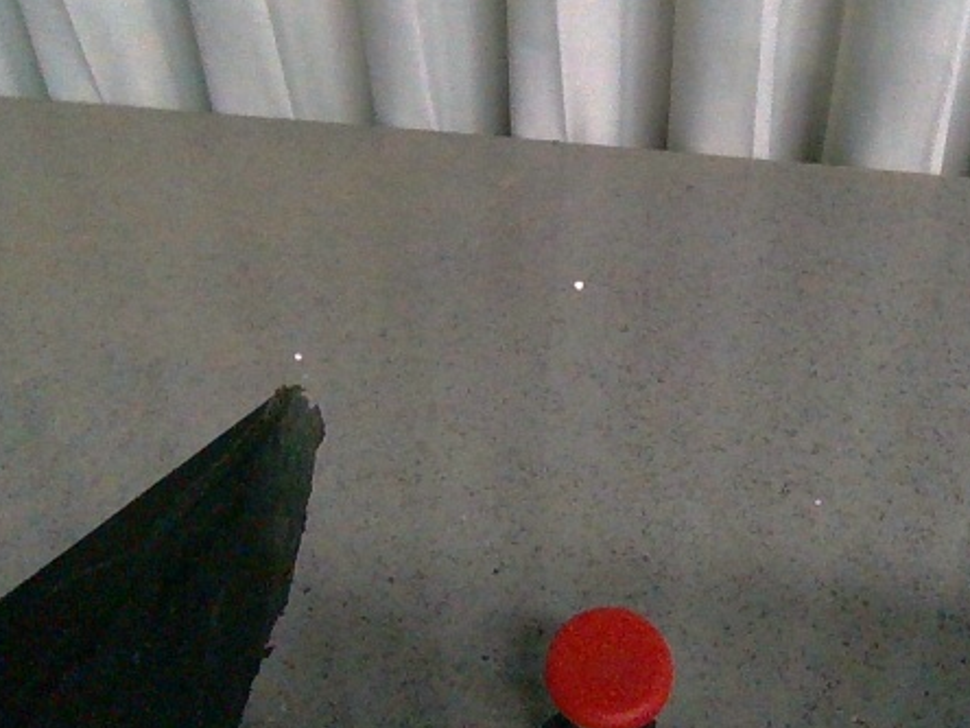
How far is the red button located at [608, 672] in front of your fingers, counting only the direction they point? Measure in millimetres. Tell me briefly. 77mm from the fingertips.
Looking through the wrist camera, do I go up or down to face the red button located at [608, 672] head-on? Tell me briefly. Direction: down.
